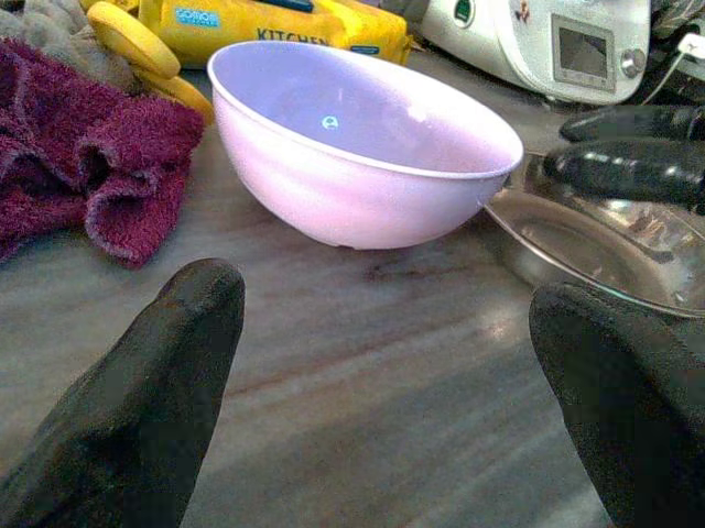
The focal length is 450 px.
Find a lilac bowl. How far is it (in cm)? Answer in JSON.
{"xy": [353, 165], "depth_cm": 14.5}
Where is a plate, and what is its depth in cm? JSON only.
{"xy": [585, 238], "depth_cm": 27.5}
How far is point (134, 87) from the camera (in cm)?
25.2
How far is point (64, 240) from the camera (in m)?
0.17
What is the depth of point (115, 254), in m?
0.16
